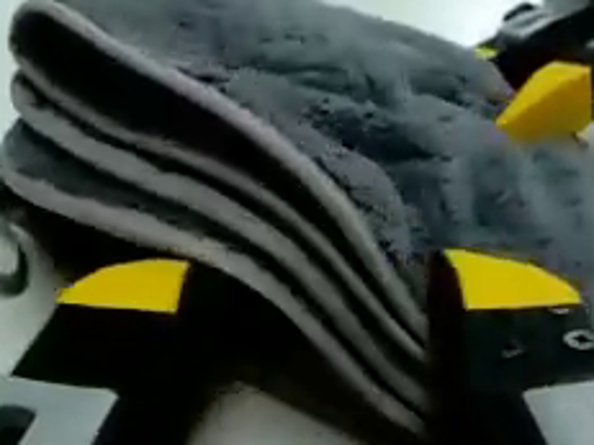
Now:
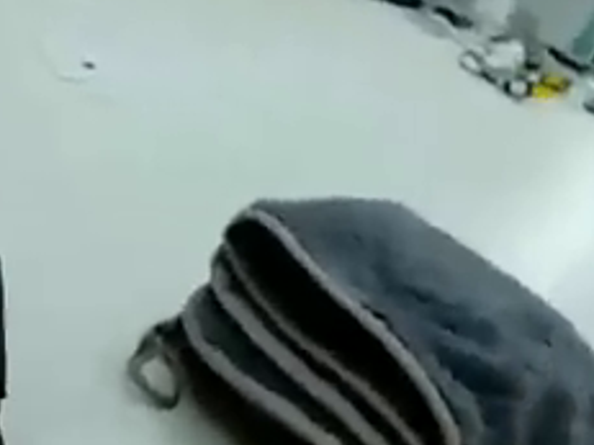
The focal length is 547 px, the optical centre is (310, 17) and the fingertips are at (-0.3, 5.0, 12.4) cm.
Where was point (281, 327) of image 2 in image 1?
[105, 131]
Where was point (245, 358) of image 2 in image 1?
[77, 181]
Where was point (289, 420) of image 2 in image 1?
[151, 236]
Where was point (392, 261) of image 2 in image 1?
[232, 34]
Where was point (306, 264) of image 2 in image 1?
[103, 43]
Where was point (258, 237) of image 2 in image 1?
[43, 31]
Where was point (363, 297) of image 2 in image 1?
[185, 64]
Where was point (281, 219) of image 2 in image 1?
[70, 4]
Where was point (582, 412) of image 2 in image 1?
[531, 169]
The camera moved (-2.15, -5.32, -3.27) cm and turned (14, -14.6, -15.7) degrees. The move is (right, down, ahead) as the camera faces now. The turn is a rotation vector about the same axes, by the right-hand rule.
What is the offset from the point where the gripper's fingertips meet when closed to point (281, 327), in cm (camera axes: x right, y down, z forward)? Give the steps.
In image 1: (105, 131)
Lens distortion: too large to triangulate
Depth: about 16.1 cm
Right of the camera: about -1.0 cm
Down from the camera: about 10.3 cm
From the fingertips = (right, down, depth) - fingertips = (-1.0, 10.3, 16.1) - (-0.3, 5.0, 12.4) = (-0.7, 5.3, 3.7) cm
Is that point where the fingertips would close? no
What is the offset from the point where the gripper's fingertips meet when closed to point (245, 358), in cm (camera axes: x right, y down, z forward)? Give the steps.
In image 1: (77, 181)
Lens distortion: too large to triangulate
Depth: about 15.5 cm
Right of the camera: about -2.2 cm
Down from the camera: about 11.3 cm
From the fingertips = (right, down, depth) - fingertips = (-2.2, 11.3, 15.5) - (-0.3, 5.0, 12.4) = (-1.9, 6.3, 3.1) cm
Is that point where the fingertips would close? no
